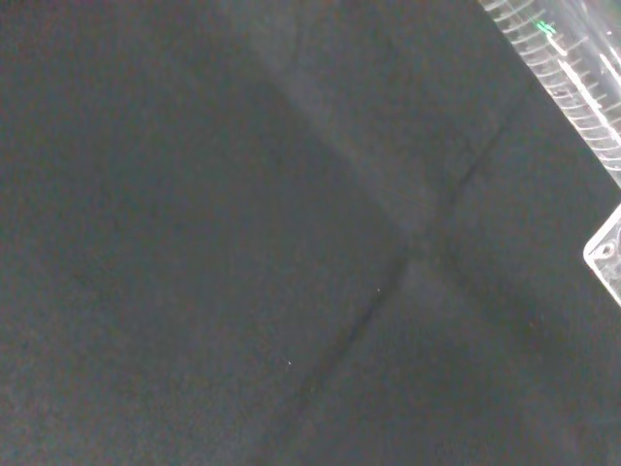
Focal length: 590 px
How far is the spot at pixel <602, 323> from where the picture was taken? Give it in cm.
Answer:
~40.2 cm
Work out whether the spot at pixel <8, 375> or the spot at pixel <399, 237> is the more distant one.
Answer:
the spot at pixel <399, 237>
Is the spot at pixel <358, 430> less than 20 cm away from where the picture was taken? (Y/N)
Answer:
N
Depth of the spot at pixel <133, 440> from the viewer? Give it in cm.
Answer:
~25.3 cm
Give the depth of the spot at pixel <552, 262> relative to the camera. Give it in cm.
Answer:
~37.7 cm
